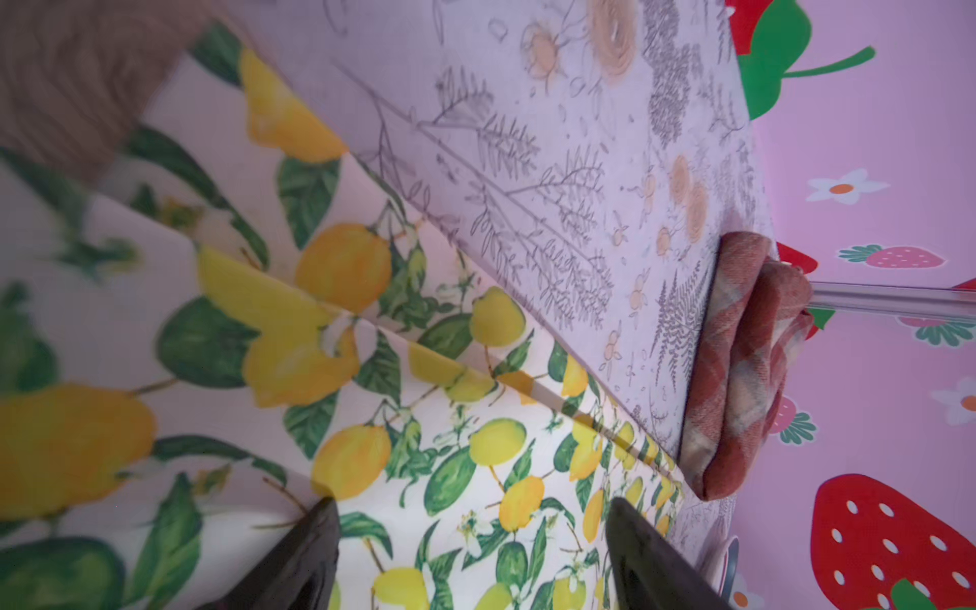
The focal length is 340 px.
the plaid skirt seen at [740, 370] L/R of the gripper: Right.
forward fingertip travel left to the plaid skirt seen at [740, 370]: 17.6 cm.
